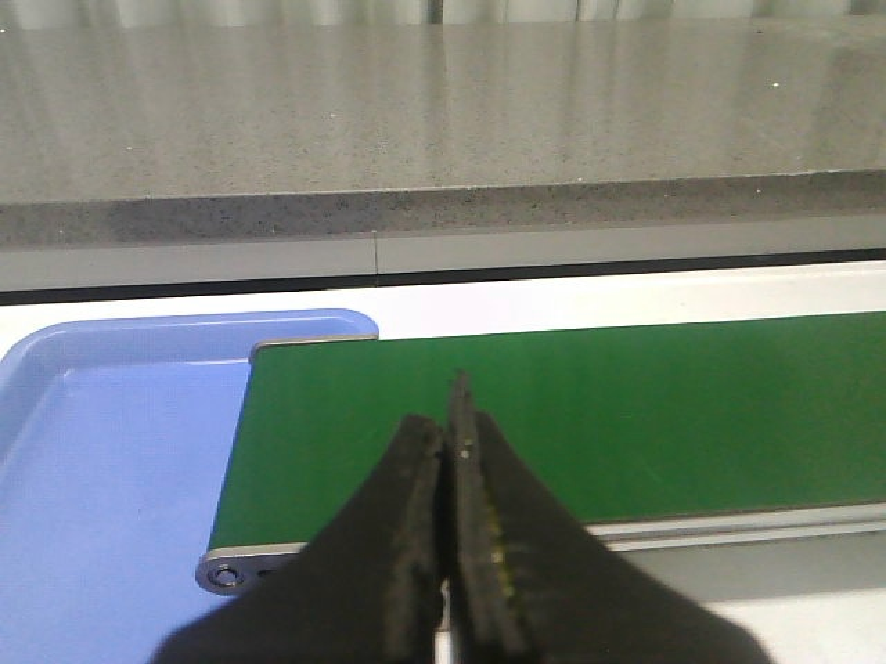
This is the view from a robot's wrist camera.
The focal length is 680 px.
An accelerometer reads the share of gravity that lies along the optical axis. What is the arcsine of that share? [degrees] Approximately 37°
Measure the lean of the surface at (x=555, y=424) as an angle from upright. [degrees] Approximately 89°
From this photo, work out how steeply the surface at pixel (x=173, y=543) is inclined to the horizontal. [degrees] Approximately 2°
